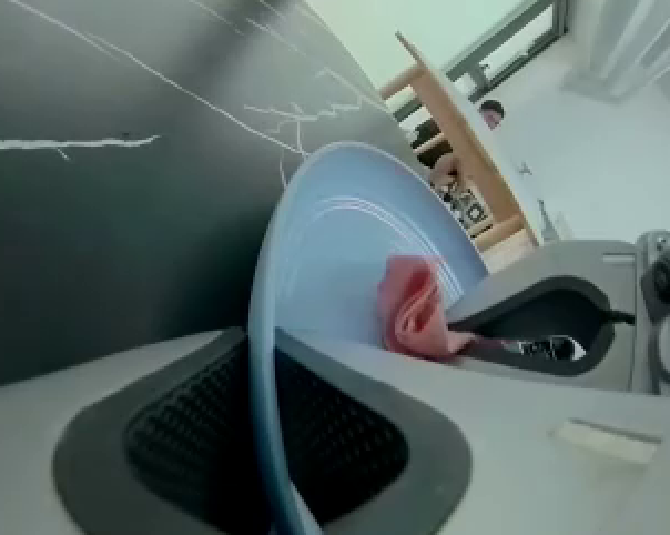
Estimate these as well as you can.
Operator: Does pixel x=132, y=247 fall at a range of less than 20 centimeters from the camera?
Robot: yes
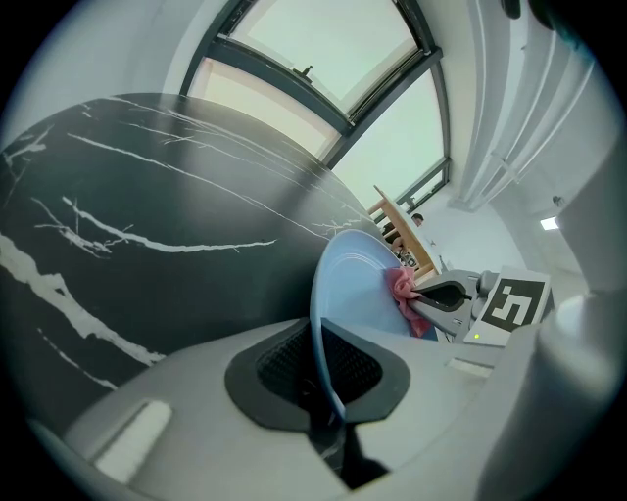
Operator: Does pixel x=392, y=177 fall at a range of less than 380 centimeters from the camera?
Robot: yes
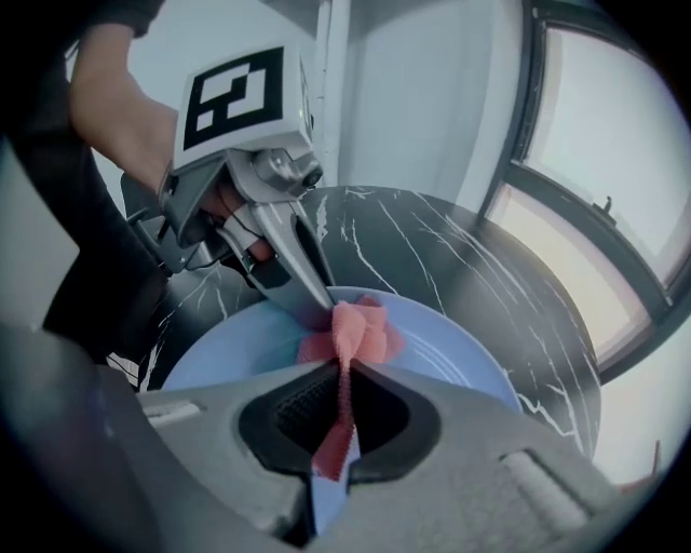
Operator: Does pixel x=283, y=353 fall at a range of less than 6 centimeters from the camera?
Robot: no
